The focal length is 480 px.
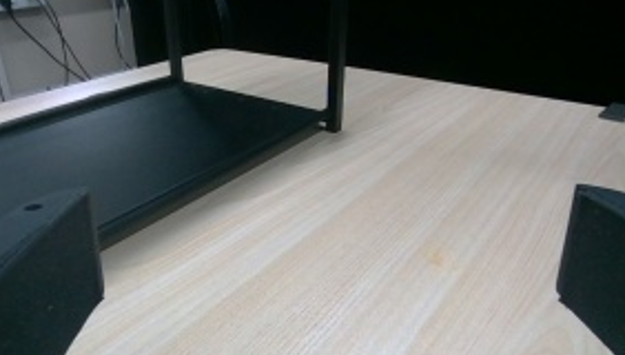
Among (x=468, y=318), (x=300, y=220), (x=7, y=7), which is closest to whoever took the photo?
(x=468, y=318)

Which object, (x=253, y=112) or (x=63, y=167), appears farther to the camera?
(x=253, y=112)

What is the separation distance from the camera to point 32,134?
0.356m

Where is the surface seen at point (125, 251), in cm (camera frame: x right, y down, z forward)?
(-9.4, 3.7, 23.8)

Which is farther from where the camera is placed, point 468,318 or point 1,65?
point 1,65

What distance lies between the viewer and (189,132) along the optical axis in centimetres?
35.7

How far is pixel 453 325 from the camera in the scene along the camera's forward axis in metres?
0.193

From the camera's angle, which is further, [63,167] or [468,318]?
[63,167]

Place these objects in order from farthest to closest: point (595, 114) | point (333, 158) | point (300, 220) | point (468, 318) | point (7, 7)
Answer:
point (7, 7)
point (595, 114)
point (333, 158)
point (300, 220)
point (468, 318)

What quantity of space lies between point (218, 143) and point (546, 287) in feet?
0.726

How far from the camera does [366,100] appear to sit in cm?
45.0

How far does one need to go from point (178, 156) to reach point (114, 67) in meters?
1.567

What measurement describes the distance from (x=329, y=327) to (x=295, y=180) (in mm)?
130

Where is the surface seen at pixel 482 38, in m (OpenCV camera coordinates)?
(0.346, -0.284, 0.995)

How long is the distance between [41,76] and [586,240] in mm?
1745

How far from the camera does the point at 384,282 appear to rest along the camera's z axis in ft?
0.706

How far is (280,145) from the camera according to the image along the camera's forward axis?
13.43 inches

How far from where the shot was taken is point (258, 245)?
0.242 meters

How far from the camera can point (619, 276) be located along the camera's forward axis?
82 mm

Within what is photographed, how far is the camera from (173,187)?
0.893 ft

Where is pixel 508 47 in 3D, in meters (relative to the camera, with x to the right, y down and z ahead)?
(0.390, -0.259, 0.970)

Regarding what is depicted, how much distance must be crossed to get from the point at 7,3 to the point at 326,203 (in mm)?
1538

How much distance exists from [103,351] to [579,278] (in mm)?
162
